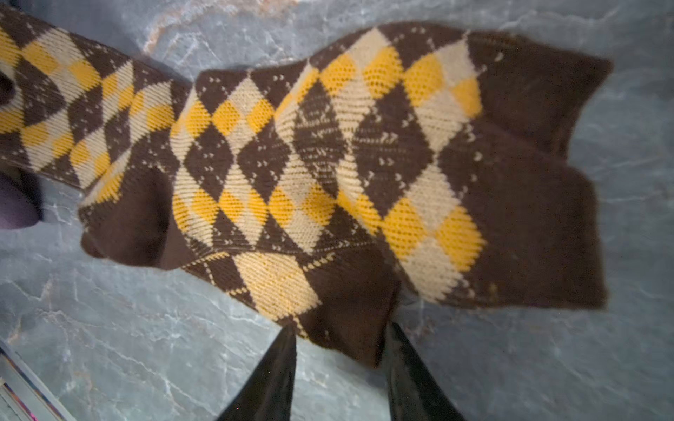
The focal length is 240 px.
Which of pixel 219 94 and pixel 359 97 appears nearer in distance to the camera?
pixel 359 97

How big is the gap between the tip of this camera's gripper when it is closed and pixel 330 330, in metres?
0.007

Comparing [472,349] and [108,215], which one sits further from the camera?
[108,215]

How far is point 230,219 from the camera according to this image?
0.105 meters

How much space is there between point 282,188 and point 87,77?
5.54 inches

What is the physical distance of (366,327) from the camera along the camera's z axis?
9.5 centimetres

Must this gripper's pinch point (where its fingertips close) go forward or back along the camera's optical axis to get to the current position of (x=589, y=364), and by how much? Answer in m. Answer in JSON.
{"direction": "back", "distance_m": 0.020}

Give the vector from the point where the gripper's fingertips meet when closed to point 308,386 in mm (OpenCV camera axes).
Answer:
(-15, 28, 15)

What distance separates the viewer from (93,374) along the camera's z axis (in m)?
0.170

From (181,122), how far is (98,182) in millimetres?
66

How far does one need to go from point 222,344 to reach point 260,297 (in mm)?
43

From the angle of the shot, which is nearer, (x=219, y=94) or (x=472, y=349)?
(x=472, y=349)

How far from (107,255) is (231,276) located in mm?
73

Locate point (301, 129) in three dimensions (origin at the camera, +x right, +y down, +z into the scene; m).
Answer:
(-0.013, -0.024, 0.081)

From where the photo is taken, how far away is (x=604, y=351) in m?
0.074

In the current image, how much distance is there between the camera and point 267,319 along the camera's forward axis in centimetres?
11.6

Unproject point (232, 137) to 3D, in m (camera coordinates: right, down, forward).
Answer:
(-0.048, -0.028, 0.106)

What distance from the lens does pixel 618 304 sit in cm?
7.2

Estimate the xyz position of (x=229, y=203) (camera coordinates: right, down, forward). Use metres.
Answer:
(-0.048, -0.001, 0.105)

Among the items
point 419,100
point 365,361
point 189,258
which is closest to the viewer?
point 419,100

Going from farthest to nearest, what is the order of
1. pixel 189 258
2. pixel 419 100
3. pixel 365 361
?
pixel 189 258
pixel 365 361
pixel 419 100

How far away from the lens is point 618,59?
0.226 ft

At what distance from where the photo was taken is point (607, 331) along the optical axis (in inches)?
2.89

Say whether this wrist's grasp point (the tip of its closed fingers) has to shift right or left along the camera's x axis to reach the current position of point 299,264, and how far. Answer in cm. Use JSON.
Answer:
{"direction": "left", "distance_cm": 1.8}

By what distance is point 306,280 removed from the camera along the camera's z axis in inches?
4.01

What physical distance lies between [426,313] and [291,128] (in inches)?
3.23

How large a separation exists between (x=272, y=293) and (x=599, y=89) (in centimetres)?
13.4
